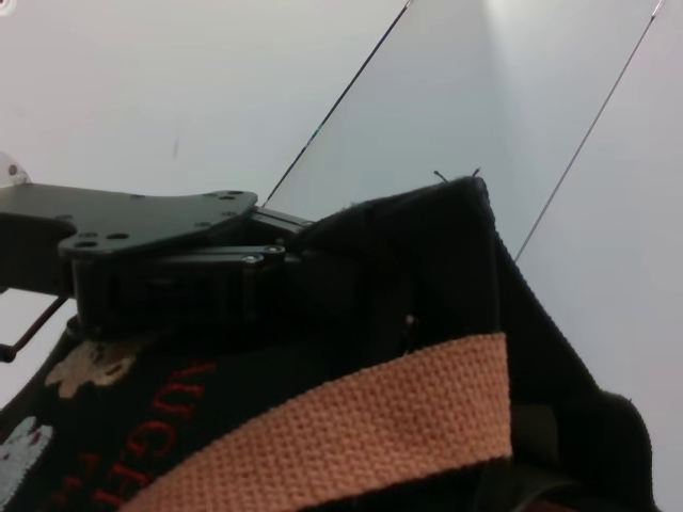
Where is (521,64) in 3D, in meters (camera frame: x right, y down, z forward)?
(0.226, -0.252, 0.854)

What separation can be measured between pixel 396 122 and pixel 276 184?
194 millimetres

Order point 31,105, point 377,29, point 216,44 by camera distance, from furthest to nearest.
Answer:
point 377,29 → point 216,44 → point 31,105

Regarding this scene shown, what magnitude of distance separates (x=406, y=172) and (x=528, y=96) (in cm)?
17.8

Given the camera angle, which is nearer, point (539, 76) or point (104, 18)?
point (104, 18)

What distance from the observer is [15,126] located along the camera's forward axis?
0.68 m

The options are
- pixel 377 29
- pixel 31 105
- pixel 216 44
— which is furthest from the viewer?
pixel 377 29

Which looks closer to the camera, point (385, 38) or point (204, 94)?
point (204, 94)

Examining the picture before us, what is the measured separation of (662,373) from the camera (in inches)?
21.91

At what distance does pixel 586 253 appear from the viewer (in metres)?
0.65

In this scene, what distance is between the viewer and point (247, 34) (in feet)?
2.79

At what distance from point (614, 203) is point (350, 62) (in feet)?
1.58

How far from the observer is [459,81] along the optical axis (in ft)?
2.92

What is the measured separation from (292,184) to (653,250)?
0.49 meters

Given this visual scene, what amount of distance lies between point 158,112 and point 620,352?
1.904ft

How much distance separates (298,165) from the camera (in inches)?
37.26

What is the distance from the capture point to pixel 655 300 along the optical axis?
1.950 feet

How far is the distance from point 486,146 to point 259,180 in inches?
12.64

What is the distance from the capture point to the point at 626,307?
0.60 m

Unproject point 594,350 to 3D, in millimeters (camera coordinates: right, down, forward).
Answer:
(224, 86, 594)

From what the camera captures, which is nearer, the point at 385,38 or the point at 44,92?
the point at 44,92

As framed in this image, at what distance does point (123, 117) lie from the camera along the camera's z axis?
0.76m

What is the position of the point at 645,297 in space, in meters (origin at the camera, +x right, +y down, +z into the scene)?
(0.273, 0.037, 0.601)
